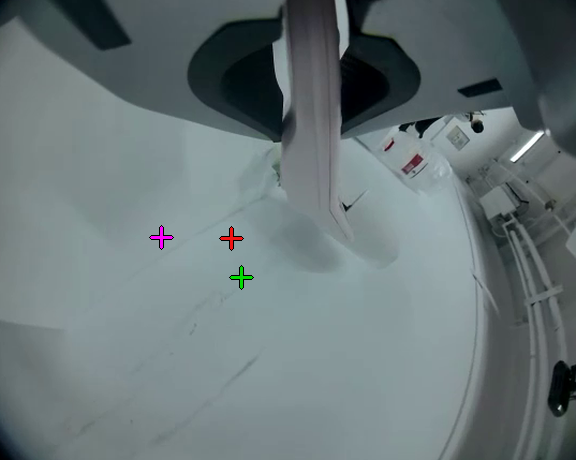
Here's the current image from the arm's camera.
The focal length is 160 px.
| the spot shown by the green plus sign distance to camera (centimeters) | 36.5 |
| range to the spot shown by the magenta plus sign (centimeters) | 27.9 |
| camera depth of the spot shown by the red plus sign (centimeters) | 39.7 |
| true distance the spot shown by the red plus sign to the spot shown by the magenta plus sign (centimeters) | 16.1 |
